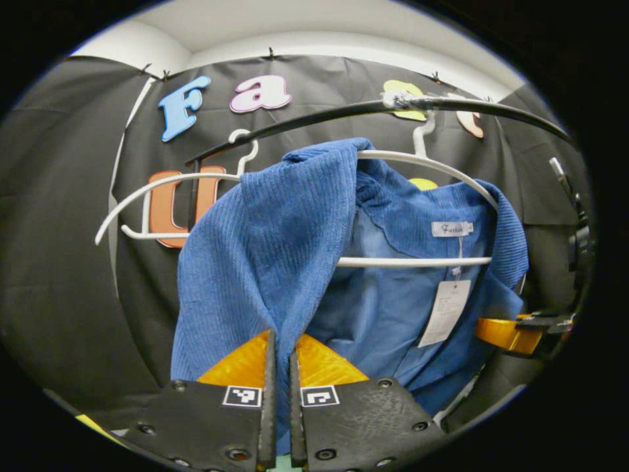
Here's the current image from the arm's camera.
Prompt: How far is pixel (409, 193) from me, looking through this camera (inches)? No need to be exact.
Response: 7

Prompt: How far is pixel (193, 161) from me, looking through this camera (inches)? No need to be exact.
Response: 14

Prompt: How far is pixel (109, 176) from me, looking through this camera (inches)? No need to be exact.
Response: 18

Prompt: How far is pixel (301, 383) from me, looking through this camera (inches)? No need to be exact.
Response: 3

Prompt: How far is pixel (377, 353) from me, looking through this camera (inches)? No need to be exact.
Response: 6

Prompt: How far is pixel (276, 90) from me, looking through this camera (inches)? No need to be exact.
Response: 21

